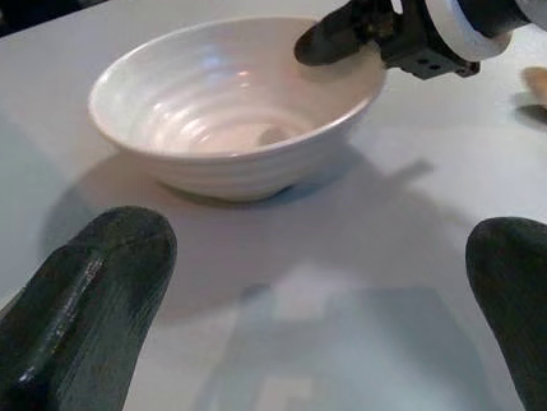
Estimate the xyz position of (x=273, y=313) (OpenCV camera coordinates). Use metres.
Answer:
(0.000, 0.048, 0.234)

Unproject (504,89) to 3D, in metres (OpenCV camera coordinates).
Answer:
(0.158, -0.079, 0.350)

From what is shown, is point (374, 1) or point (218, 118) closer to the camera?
point (374, 1)

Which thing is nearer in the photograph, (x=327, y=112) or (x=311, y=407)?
(x=311, y=407)

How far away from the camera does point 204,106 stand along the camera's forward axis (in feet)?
1.09

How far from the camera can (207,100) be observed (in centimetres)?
33.4

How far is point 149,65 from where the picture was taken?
1.037ft

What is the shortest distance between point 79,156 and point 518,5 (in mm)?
270

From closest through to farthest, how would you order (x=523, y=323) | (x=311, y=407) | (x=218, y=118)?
(x=523, y=323), (x=311, y=407), (x=218, y=118)

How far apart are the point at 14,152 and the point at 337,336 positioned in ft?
0.86

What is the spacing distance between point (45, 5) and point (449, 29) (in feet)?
1.88

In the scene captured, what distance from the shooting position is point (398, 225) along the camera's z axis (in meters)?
0.27

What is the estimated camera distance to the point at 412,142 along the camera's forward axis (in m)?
0.32

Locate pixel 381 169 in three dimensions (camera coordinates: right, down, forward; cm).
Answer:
(6.3, -2.1, 30.2)

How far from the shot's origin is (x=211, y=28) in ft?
1.07

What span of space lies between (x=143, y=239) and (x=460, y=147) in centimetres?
26.4

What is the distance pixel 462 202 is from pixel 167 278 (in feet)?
0.70

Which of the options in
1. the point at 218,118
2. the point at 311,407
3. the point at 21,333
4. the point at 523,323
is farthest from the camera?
the point at 218,118

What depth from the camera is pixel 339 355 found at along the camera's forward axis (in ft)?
0.70

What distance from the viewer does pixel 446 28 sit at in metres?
0.22

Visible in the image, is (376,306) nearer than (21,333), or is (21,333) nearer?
(21,333)

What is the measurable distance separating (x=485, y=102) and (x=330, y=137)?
0.16m

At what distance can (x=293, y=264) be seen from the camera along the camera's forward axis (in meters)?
0.25
